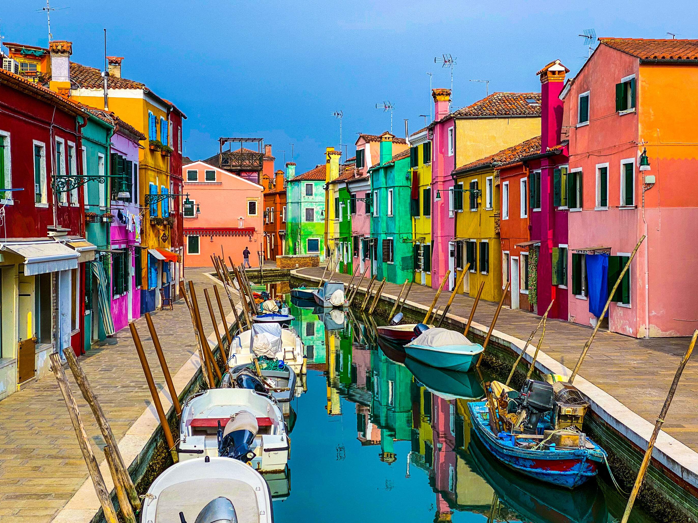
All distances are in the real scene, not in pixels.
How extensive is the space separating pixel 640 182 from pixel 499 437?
32.4 ft

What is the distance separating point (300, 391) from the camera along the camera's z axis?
20056 millimetres

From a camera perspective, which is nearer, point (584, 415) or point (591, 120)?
point (584, 415)

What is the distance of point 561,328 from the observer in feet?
72.7

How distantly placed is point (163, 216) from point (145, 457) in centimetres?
2099

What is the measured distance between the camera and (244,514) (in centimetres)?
823

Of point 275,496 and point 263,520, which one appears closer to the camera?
point 263,520

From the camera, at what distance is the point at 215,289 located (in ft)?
70.8

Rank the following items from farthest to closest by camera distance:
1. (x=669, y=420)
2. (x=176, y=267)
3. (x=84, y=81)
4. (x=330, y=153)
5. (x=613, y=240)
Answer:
(x=330, y=153), (x=176, y=267), (x=84, y=81), (x=613, y=240), (x=669, y=420)

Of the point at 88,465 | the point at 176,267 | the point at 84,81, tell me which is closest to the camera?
the point at 88,465

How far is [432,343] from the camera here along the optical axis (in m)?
21.1

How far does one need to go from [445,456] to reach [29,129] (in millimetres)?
10522

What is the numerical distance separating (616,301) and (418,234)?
20.6m

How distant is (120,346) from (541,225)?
46.8ft

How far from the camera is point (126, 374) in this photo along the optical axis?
53.0 ft

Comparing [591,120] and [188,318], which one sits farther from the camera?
[188,318]

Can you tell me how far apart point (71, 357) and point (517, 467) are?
751 cm

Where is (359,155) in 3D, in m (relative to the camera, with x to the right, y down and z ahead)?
(0.75, -7.27, 51.47)

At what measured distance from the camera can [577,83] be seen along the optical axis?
2324 centimetres

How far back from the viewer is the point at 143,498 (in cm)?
857

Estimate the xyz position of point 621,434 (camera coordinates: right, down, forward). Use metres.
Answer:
(4.09, 2.60, 11.28)

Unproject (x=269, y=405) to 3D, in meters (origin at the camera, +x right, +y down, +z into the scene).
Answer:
(-1.40, 2.56, 13.29)

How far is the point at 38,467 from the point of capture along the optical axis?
9.65m
